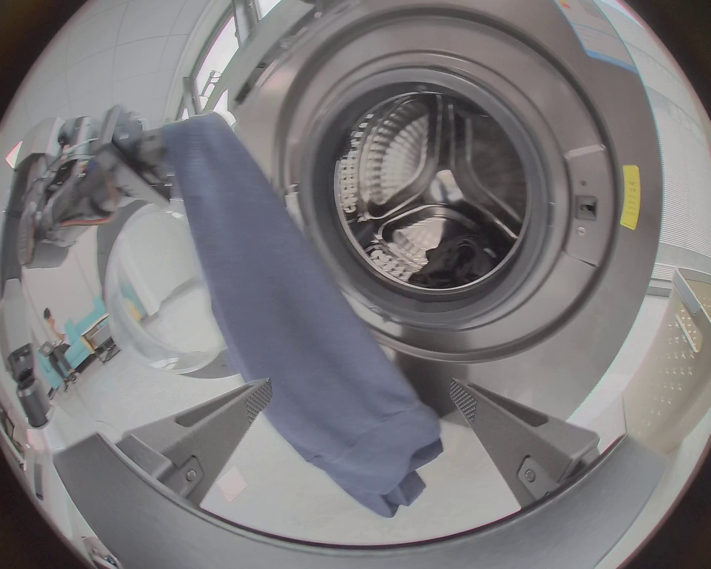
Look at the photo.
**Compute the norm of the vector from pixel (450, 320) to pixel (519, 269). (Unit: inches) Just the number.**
4.5

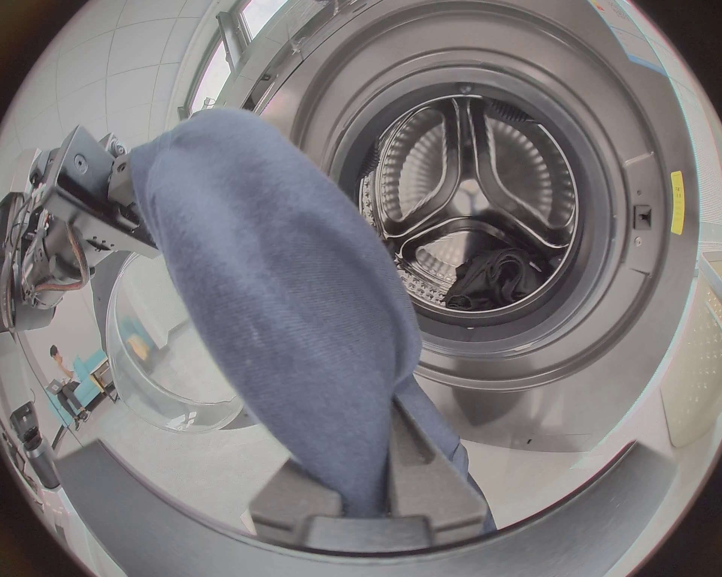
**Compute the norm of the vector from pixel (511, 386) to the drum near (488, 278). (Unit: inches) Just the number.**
6.6

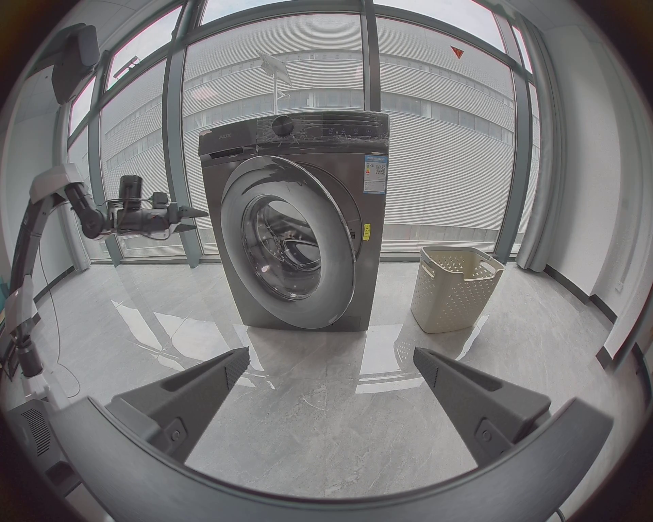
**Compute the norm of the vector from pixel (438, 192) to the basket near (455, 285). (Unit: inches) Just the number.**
36.5

